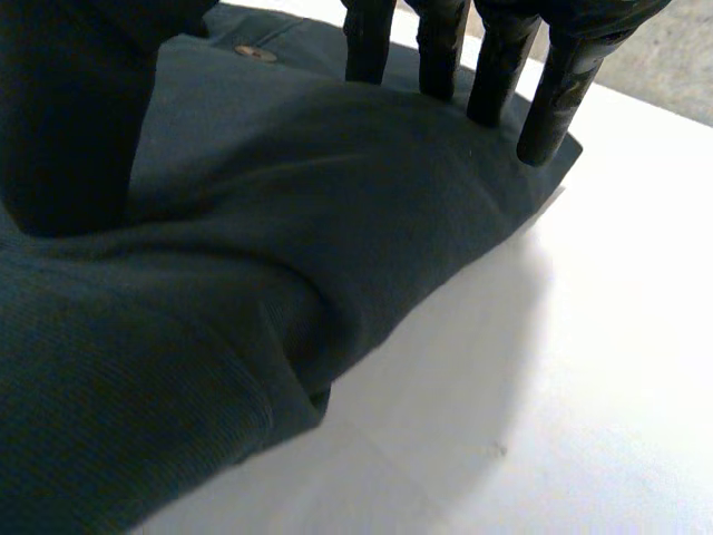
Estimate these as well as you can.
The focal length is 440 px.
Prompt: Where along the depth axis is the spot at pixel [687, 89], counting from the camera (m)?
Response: 0.459 m

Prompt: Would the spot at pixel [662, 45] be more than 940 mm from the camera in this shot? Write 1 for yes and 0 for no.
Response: 0

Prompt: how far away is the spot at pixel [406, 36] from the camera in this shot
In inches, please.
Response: 21.4 in

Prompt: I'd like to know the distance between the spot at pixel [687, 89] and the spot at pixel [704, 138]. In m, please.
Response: 0.072 m

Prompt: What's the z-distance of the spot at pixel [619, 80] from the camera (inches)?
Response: 19.5 in

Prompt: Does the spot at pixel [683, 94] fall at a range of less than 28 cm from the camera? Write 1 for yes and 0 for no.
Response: 0

